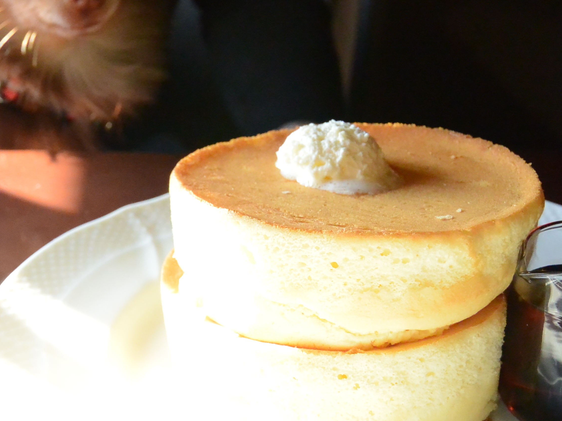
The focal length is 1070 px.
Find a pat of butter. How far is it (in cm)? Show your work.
Pixel: (336, 159)
Opposite edges: (280, 147), (396, 174)
Span in the image = √((396 - 280)² + (174 - 147)²) = 119 px
Real span ≈ 4.0 cm
Distance = focal length × real span / span in the image = 1070 × 4.0 / 119 = 36.0 cm
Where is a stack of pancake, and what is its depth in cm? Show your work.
Pixel: (351, 292)
Opposite edges: (166, 305), (511, 278)
Span in the image = √((511 - 166)² + (305 - 278)²) = 346 px
Real span ≈ 11.0 cm
Distance = focal length × real span / span in the image = 1070 × 11.0 / 346 = 34.0 cm
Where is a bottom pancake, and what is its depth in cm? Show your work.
Pixel: (346, 383)
Opposite edges: (175, 359), (493, 403)
Span in the image = √((493 - 175)² + (403 - 359)²) = 321 px
Real span ≈ 10.2 cm
Distance = focal length × real span / span in the image = 1070 × 10.2 / 321 = 34.0 cm
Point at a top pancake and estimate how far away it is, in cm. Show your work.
Pixel: (393, 212)
Opposite edges: (180, 184), (540, 188)
Span in the image = √((540 - 180)² + (188 - 184)²) = 360 px
Real span ≈ 12.2 cm
Distance = focal length × real span / span in the image = 1070 × 12.2 / 360 = 36.3 cm
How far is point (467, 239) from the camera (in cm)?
32.7
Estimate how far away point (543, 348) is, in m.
0.34
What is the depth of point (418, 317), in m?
0.33
